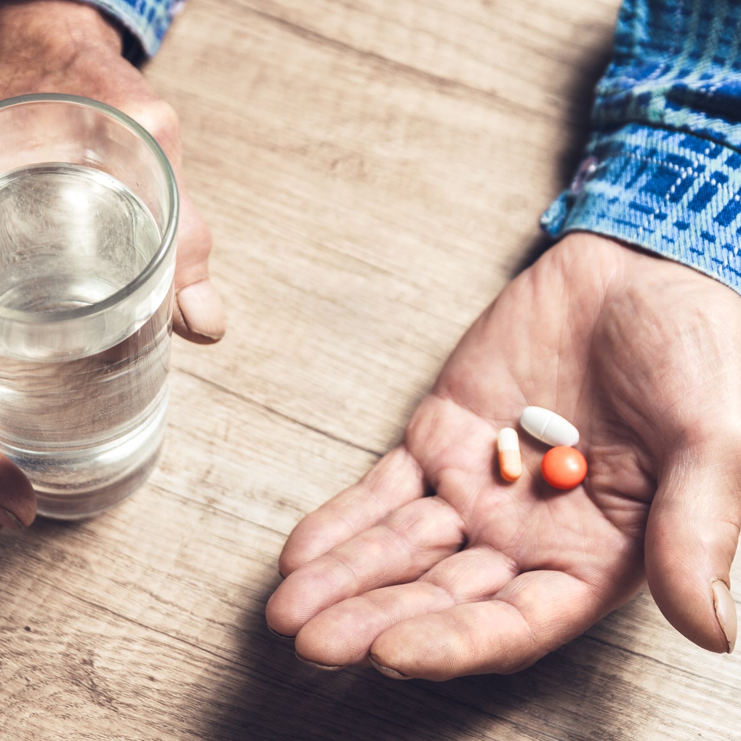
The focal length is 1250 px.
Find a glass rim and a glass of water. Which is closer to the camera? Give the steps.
Glass rim: at (79, 310), depth ≈ 31.1 cm
Glass of water: at (58, 289), depth ≈ 37.7 cm
Depths: 31.1 < 37.7
Closer to the camera: glass rim
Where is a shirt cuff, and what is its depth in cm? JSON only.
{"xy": [703, 216], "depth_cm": 44.3}
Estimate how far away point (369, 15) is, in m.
0.53
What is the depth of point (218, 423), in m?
0.45
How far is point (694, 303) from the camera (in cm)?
41.9
